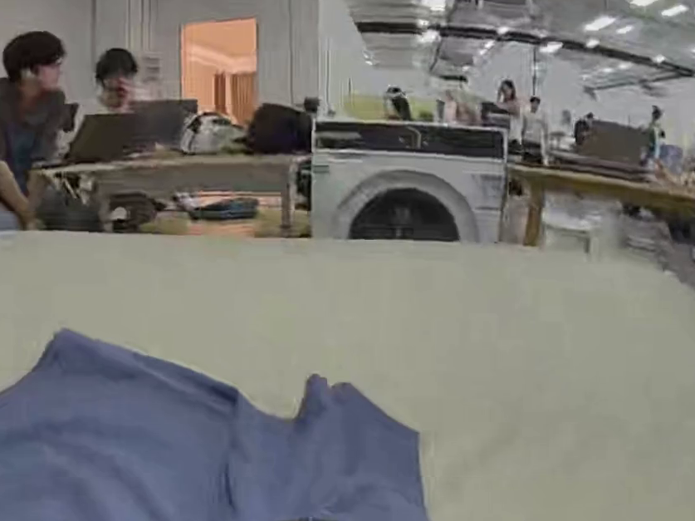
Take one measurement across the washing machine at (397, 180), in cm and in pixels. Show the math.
Physical span ≈ 58.2 cm
Endpoints: (312, 178), (505, 183)
Span in pixels = sqrt((505 - 312)^2 + (183 - 178)^2) = 193 px
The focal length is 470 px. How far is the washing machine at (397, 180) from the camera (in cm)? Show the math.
Distance from the camera = focal length * physical span / span in pixels = 470 * 58.2 / 193 = 141.7 cm
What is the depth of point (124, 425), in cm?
37.8
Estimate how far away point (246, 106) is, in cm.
596.3
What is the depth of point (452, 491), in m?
0.320
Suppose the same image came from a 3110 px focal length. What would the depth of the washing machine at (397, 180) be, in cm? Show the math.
Distance from the camera = focal length * physical span / span in pixels = 3110 * 58.2 / 193 = 937.8 cm
